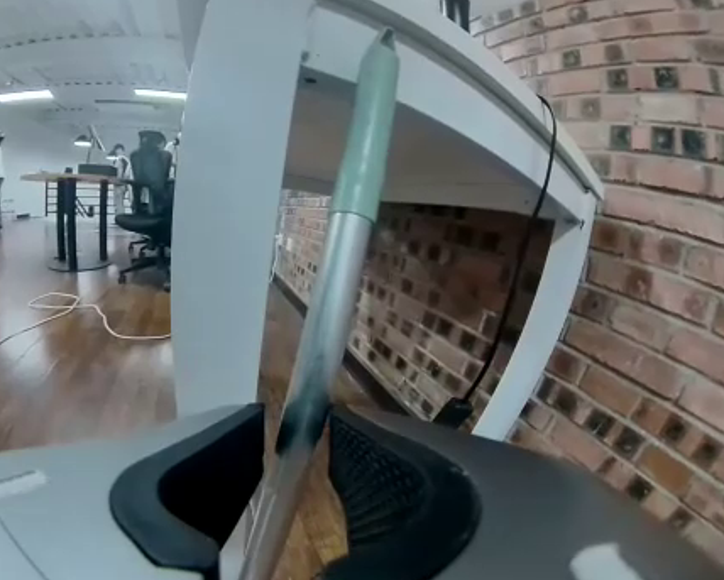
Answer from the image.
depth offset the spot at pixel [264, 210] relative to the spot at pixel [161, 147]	-1545 millimetres
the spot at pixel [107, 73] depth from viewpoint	2056 millimetres
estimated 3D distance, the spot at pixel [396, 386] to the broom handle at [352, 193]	820 millimetres
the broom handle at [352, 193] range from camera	98 millimetres
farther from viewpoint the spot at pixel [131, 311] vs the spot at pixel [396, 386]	The spot at pixel [131, 311]
